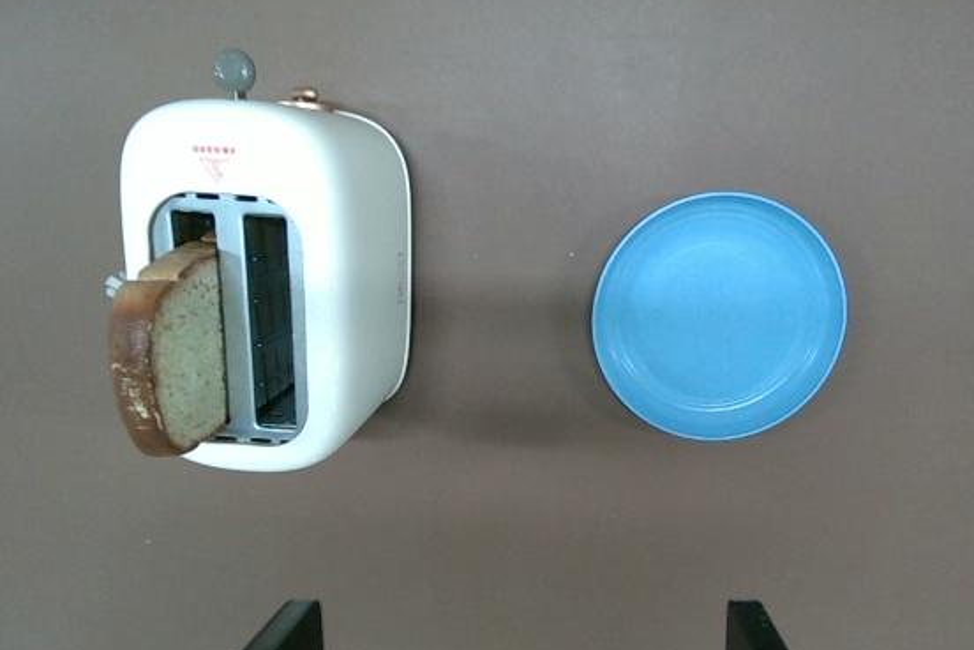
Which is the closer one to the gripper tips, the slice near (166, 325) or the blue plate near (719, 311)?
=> the slice
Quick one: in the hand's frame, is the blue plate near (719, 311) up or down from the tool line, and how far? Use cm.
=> up 6.4 cm
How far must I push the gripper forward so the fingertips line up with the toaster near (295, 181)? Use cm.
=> roughly 22.7 cm
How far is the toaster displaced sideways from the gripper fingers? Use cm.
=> left 14.3 cm
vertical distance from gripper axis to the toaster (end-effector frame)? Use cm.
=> up 14.0 cm
